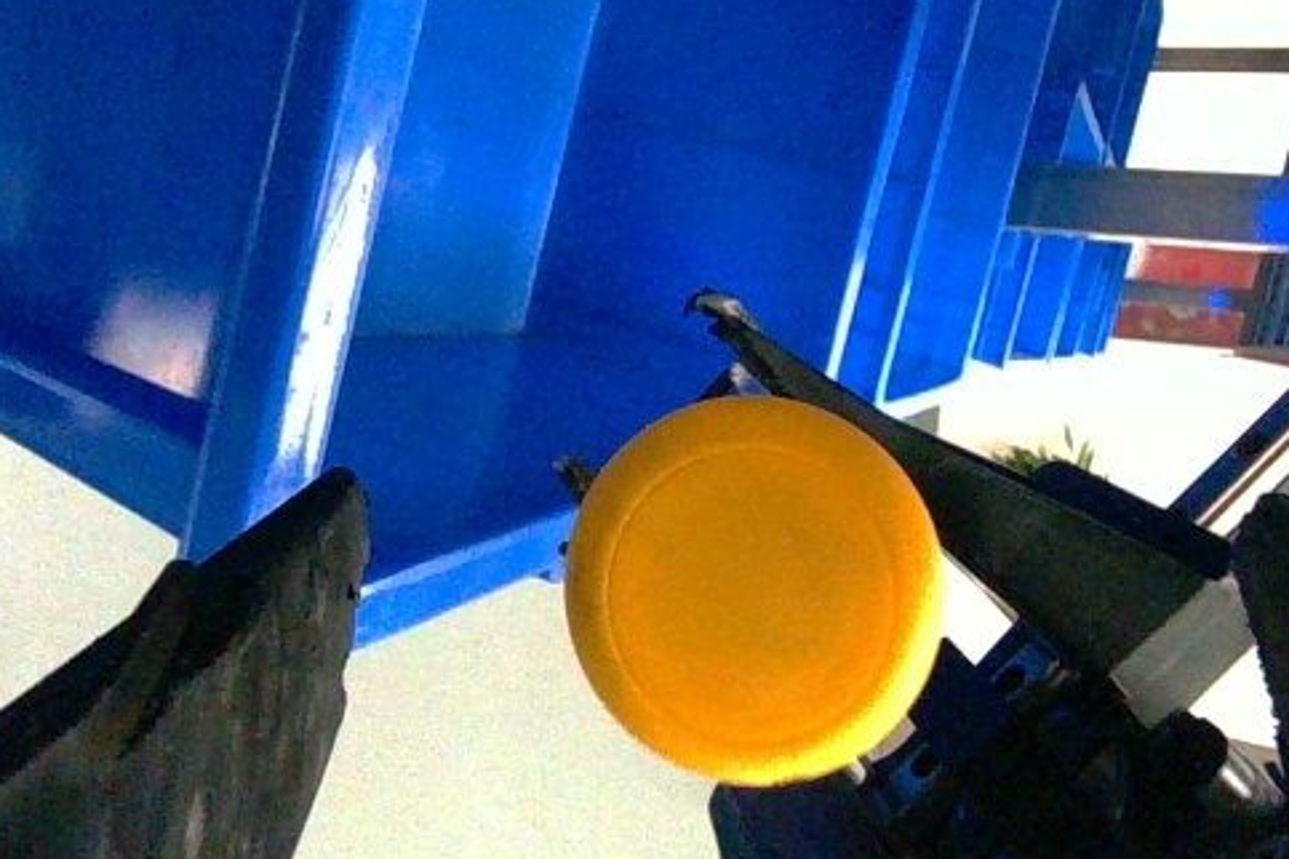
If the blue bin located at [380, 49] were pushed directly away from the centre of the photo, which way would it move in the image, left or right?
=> left
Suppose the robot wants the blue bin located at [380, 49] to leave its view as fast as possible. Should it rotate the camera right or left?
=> right
